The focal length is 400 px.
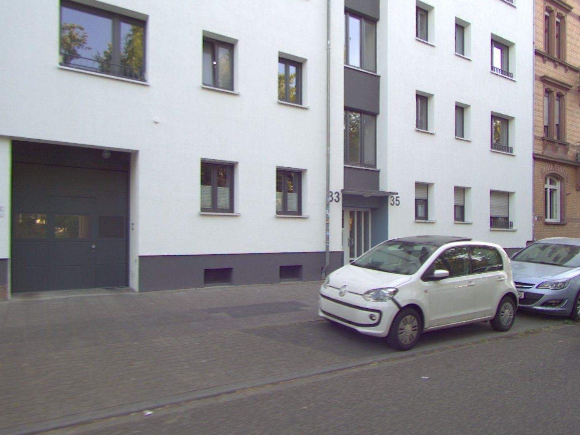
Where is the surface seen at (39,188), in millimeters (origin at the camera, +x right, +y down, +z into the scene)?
(-5486, -612, 8626)

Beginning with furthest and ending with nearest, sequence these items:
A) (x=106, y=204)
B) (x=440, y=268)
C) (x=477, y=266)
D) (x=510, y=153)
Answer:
(x=510, y=153), (x=106, y=204), (x=477, y=266), (x=440, y=268)

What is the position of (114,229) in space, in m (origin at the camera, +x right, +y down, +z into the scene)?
(-4.20, 0.28, 9.43)

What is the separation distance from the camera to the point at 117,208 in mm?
9524

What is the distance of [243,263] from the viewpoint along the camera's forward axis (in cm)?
1007

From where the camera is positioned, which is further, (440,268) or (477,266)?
(477,266)

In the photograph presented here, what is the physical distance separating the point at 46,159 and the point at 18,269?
2.38 metres

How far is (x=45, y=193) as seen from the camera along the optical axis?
8.67 meters

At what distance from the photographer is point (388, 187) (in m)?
13.0

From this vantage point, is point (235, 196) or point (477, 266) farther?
point (235, 196)

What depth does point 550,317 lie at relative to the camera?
304 inches

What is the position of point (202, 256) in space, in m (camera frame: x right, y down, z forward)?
(-2.10, 0.91, 9.51)

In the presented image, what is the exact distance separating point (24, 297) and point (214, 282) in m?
3.96

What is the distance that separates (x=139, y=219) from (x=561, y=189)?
19.5 m

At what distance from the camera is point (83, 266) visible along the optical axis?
9.09 m

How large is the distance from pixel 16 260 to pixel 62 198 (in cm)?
157

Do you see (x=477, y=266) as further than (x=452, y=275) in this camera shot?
Yes

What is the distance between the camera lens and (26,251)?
8.47m

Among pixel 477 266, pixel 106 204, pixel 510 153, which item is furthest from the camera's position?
pixel 510 153

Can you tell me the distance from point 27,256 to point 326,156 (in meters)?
7.73

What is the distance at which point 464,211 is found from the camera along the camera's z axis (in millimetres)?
15354

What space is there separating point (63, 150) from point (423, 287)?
26.2 ft

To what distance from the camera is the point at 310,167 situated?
11.3 meters
